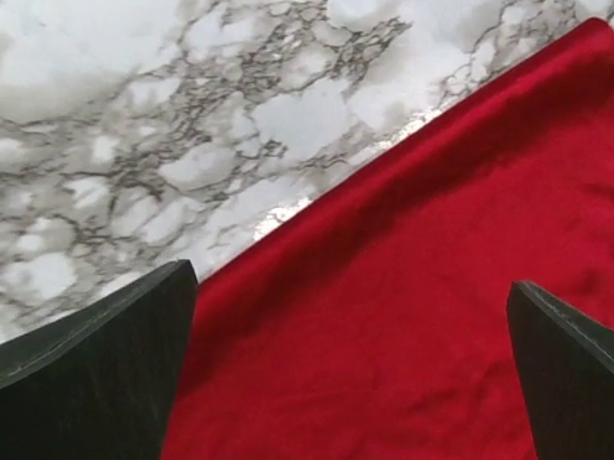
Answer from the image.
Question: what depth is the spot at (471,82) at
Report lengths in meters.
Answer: Approx. 0.37 m.

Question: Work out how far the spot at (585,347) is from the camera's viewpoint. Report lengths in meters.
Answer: Approx. 0.09 m.

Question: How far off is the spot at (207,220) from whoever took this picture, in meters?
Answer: Approx. 0.31 m.

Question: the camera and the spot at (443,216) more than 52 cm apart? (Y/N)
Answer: N.

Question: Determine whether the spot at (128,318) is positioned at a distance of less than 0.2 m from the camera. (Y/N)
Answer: Y.

